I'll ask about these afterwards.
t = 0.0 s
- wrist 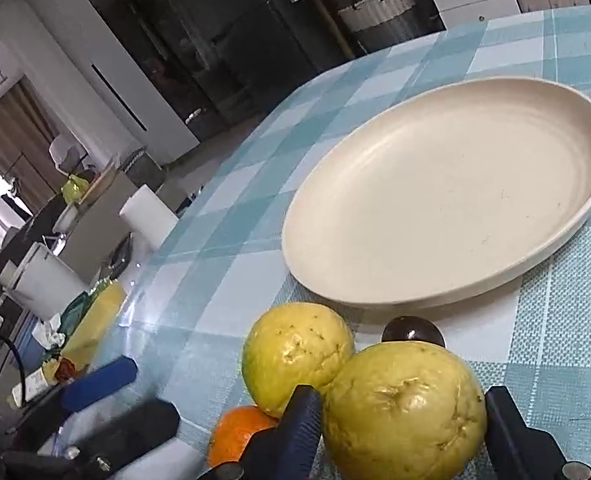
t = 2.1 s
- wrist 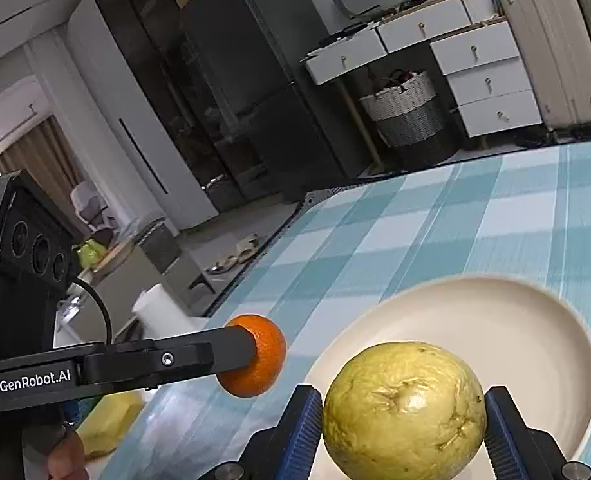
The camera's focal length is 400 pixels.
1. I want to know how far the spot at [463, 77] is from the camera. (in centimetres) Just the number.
145.3
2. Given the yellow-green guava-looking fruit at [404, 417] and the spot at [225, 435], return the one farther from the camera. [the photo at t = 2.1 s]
spot at [225, 435]
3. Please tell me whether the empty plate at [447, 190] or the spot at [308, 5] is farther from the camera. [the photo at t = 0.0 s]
spot at [308, 5]
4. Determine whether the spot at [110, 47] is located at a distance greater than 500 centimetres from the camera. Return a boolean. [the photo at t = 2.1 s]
false
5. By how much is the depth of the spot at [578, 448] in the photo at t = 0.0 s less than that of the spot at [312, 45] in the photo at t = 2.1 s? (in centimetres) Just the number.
191.9
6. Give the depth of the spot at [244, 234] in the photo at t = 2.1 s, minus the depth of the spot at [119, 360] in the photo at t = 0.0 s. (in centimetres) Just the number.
221.5
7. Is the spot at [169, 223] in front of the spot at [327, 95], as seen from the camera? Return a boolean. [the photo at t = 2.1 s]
false
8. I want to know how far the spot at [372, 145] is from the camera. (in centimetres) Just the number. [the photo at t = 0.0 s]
28.5
